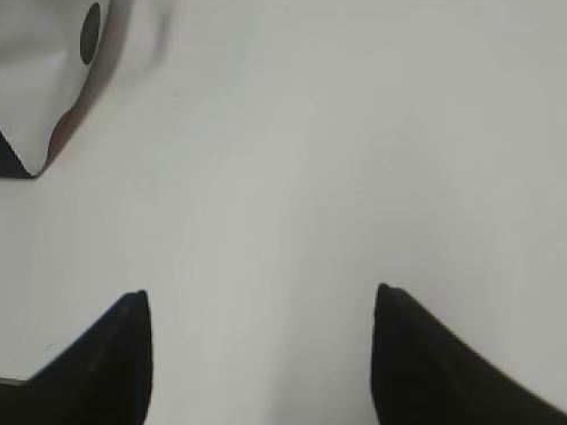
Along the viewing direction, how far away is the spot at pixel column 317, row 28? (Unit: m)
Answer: 0.493 m
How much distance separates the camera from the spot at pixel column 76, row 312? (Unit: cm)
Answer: 35.8 cm
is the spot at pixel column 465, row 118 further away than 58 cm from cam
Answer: no
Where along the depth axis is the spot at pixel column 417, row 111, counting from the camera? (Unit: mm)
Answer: 436 mm
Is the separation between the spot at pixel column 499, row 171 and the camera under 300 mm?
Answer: no
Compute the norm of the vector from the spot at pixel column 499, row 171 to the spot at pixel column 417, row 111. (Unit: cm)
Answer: 7.7 cm
